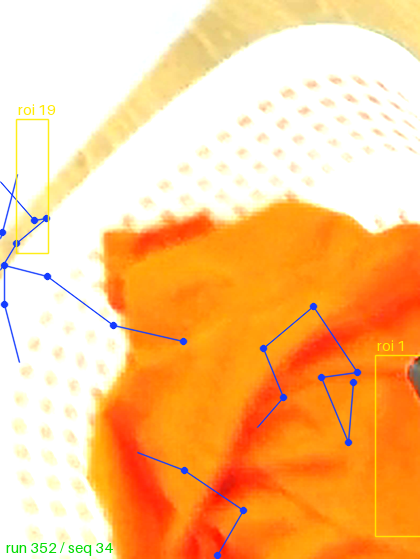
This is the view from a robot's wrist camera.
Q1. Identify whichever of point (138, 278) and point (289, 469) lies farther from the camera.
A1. For point (138, 278) versus point (289, 469), the deeper object is point (138, 278).

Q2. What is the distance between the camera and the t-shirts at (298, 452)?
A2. The distance from the camera to the t-shirts at (298, 452) is 28.8 cm.

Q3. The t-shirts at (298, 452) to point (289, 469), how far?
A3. The t-shirts at (298, 452) and point (289, 469) are 1.0 cm apart.

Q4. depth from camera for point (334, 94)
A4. The z-distance from the camera to point (334, 94) is 34.8 cm.

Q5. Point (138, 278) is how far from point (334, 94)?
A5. Between point (334, 94) and point (138, 278), the distance is 11.2 cm.

